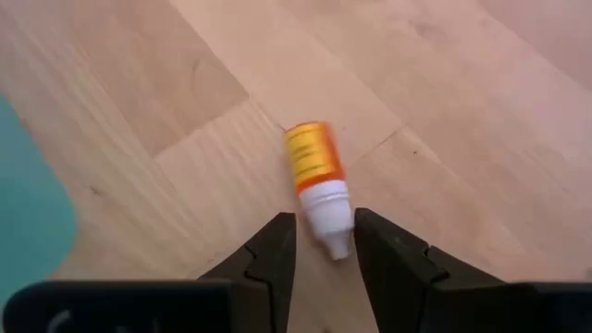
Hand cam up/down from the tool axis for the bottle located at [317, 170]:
up
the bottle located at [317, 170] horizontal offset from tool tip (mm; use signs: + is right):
-3
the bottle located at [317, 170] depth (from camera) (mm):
104
